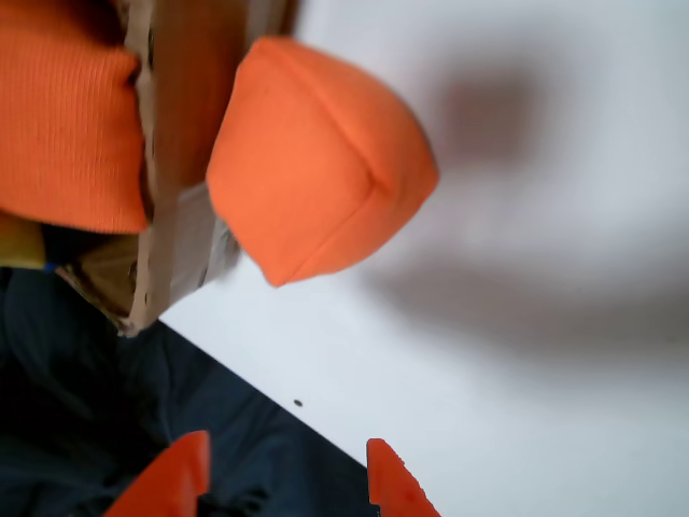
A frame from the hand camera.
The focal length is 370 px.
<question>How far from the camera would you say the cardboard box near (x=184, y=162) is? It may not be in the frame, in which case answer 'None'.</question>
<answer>4.2 in.</answer>
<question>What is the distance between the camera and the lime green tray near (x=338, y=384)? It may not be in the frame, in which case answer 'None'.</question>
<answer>None</answer>
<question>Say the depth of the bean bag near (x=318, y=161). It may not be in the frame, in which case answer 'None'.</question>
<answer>Estimated at 3.4 in.</answer>
